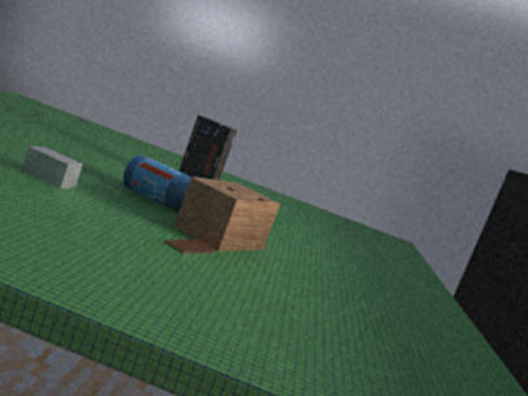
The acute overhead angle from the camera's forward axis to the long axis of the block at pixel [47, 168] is 76°.
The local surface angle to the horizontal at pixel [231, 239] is 90°.
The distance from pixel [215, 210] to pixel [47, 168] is 22.5 cm.
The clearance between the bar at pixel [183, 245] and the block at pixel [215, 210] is 1.0 cm.
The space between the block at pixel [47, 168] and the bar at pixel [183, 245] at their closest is 16.8 cm.
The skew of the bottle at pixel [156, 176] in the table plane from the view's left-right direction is 24°.
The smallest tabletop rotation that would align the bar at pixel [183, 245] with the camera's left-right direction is 57°.
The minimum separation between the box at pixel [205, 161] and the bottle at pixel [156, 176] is 10.9 cm.
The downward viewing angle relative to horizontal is 9°.
